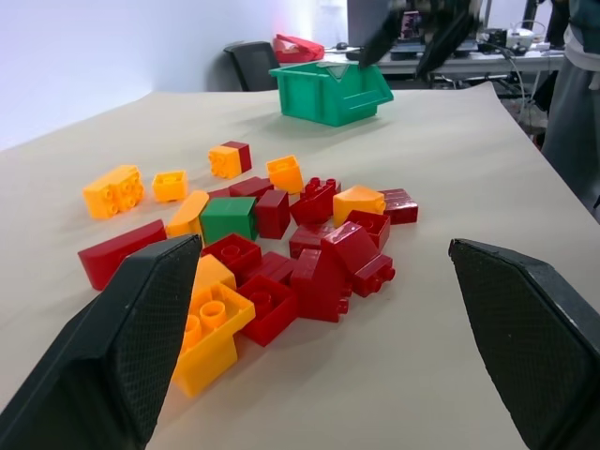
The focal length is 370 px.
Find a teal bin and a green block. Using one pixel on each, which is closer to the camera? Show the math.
Teal bin: pixel (329, 92), depth: about 53.6 cm
Green block: pixel (228, 217), depth: about 27.4 cm
Compare the depths: 27.4 < 53.6
Closer to the camera: green block
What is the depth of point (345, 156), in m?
0.454
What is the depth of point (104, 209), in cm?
34.7
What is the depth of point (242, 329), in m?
0.203
